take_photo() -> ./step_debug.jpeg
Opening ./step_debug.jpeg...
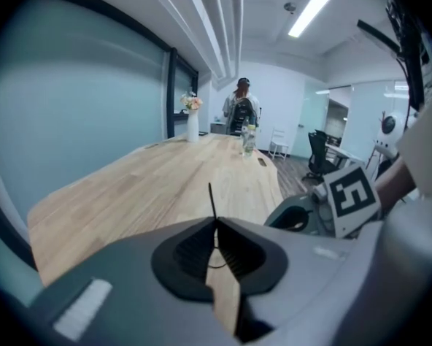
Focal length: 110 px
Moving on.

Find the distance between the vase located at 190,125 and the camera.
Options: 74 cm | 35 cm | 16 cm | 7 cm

74 cm

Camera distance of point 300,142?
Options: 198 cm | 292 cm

292 cm

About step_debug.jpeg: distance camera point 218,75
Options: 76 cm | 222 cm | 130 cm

222 cm

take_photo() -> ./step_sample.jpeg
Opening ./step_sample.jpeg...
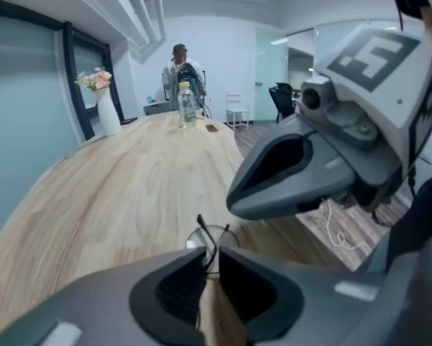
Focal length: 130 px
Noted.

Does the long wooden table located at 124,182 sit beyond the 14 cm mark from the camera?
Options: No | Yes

Yes

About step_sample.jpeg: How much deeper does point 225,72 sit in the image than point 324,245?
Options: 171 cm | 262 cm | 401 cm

262 cm

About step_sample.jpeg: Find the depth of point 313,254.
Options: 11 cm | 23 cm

11 cm

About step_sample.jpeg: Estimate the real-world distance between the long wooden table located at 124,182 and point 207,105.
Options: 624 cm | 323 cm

323 cm

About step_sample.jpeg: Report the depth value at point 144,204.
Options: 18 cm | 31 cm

18 cm

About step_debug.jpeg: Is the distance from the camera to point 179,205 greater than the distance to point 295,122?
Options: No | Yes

No

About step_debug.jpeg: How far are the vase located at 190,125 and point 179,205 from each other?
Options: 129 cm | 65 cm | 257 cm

65 cm

